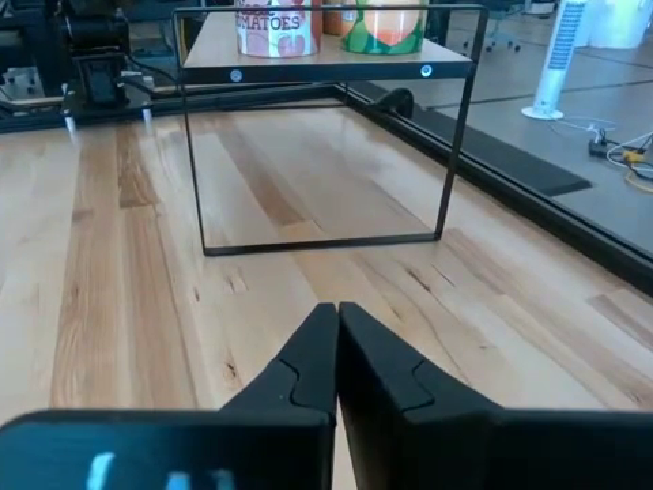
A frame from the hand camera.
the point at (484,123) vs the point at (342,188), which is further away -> The point at (484,123)
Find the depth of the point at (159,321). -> 289 millimeters
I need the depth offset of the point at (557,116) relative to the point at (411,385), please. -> 3225 millimeters
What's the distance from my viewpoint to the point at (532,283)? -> 342 millimeters
